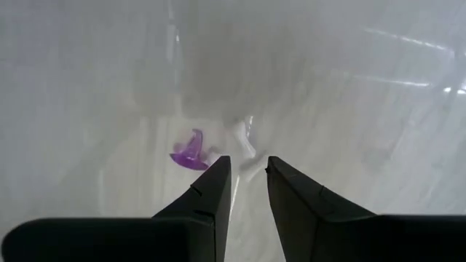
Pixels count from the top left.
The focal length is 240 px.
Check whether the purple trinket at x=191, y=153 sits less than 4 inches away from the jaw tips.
yes
